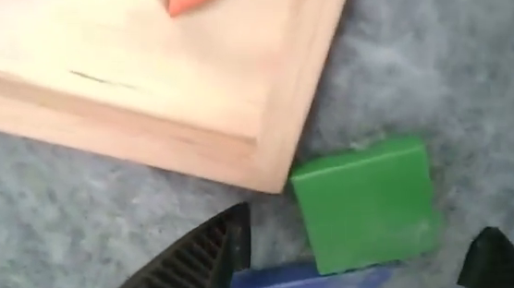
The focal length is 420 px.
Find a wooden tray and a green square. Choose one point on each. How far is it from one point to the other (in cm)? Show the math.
Wooden tray: pixel (201, 92), depth ≈ 10.6 cm
Green square: pixel (368, 212), depth ≈ 11.6 cm
Difference in the image plane ≈ 5.5 cm
Depth difference = 11.6 - 10.6 = 1.0 cm
Total distance = sqrt(difference in the image plane^2 + depth difference^2) = sqrt(5.5^2 + 1.0^2) = 5.6 cm
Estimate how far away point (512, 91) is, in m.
0.11
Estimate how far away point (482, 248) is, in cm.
10.4
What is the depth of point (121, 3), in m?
0.10
